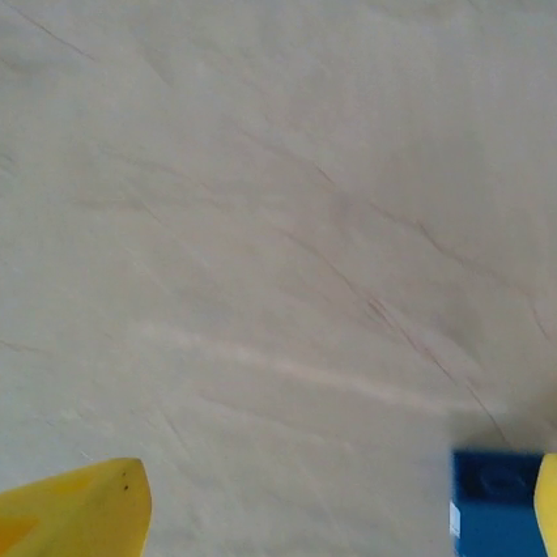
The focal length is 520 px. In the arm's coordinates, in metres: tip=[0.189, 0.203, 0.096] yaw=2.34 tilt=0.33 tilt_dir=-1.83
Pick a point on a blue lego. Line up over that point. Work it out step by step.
Blue lego: at (494, 504)
Going straight down, the gripper lands at: (382, 347)
Gap right in the picture: about 0.036 m
Gap up in the picture: about -0.040 m
Picture right, in the arm's axes = (cos(yaw), sin(yaw)) = (cos(2.34), sin(2.34)) = (-0.696, 0.718)
Picture up, in the arm's axes = (-sin(yaw), cos(yaw)) = (-0.718, -0.696)
Move = gap right * picture right + gap up * picture up = 0.036 * (-0.696, 0.718) + (-0.040) * (-0.718, -0.696) = (0.004, 0.054) m
New position = tip + move = (0.189, 0.203) + (0.004, 0.054) = (0.193, 0.257) m
Length of the move = sqrt(0.004^2 + 0.054^2) = 0.054 m
Lined up before moving (within 0.02 m)? 0.054 >= 0.02, so no
